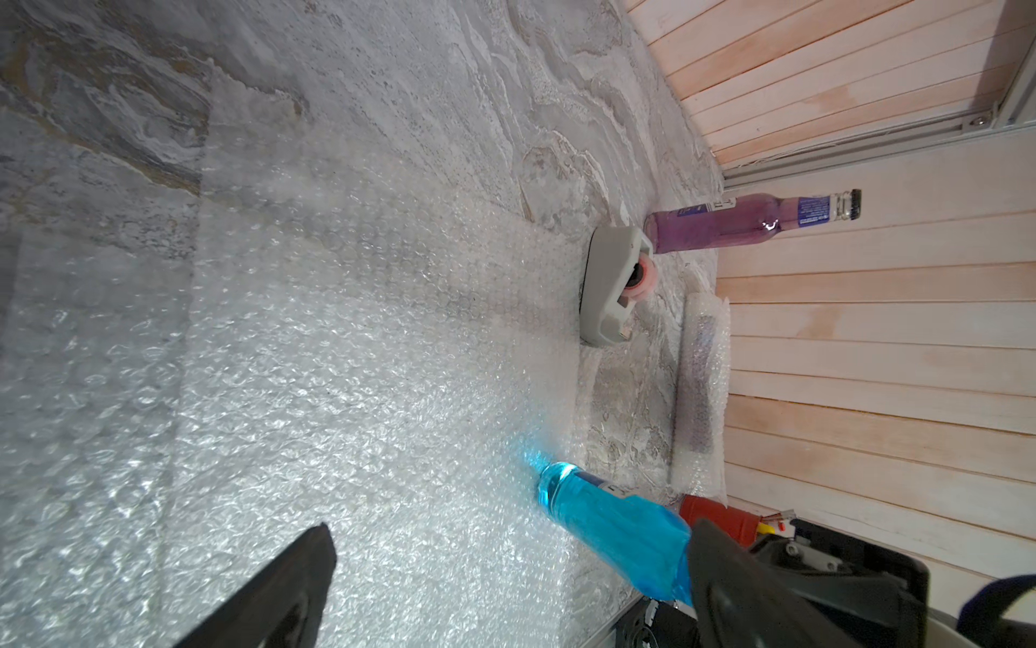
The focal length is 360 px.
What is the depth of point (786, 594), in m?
0.067
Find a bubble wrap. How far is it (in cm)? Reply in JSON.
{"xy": [703, 381], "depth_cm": 57.0}
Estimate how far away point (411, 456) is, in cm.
24.6
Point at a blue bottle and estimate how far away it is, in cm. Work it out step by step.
Pixel: (627, 527)
Edges: (601, 557), (648, 500)
Size in the image = √((648 − 601)² + (557 − 500)²) = 74 px
Actual size ≈ 5.4 cm
Depth = focal length × actual size / size in the image = 360 × 5.4 / 74 = 26.3 cm
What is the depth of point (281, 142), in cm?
18.5
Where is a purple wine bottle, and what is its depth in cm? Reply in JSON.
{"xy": [746, 219], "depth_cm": 40.1}
